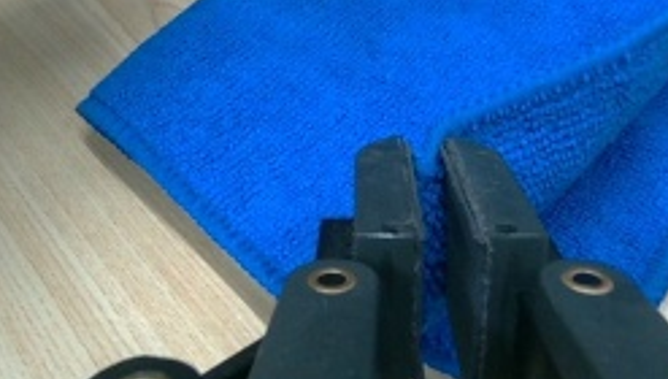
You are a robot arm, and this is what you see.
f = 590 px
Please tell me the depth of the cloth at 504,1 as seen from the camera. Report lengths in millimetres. about 164 mm
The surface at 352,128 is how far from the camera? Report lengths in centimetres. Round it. about 15 cm
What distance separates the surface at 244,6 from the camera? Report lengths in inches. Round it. about 7 in
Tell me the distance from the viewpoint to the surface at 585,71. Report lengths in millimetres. about 118 mm
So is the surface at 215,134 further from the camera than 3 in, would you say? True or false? true
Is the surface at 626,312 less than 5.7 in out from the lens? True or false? true
